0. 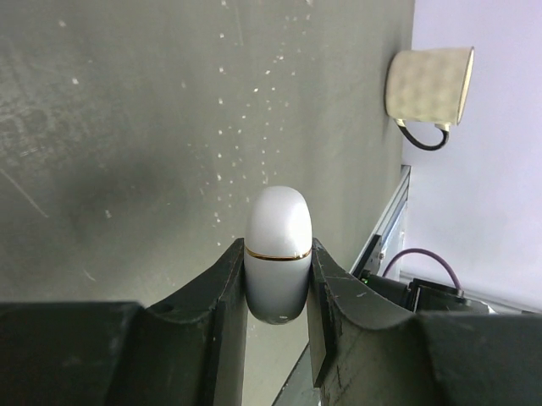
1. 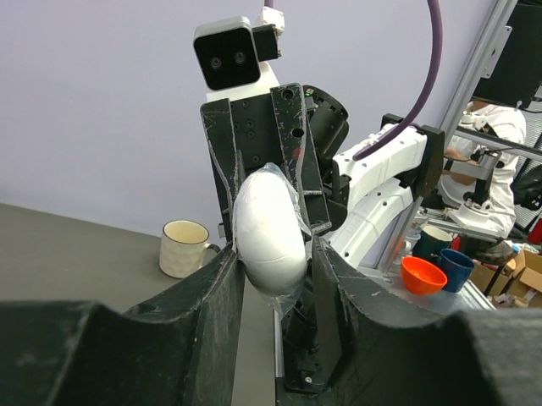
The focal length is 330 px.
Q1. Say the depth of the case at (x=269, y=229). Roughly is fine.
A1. 116 mm

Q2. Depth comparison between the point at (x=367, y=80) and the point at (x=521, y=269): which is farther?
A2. The point at (x=521, y=269)

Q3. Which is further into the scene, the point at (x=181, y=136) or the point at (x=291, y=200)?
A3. The point at (x=181, y=136)

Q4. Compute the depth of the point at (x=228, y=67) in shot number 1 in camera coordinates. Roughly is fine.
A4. 241 mm

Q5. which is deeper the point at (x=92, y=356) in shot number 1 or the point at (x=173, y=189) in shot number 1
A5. The point at (x=173, y=189) in shot number 1

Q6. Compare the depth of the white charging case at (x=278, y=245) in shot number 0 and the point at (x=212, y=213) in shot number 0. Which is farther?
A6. The point at (x=212, y=213) in shot number 0

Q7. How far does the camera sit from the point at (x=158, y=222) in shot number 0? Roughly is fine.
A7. 148 mm

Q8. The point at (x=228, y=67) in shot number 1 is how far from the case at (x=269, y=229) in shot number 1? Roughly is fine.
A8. 170 mm

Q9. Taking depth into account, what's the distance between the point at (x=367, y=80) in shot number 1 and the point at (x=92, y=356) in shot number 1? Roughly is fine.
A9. 769 mm

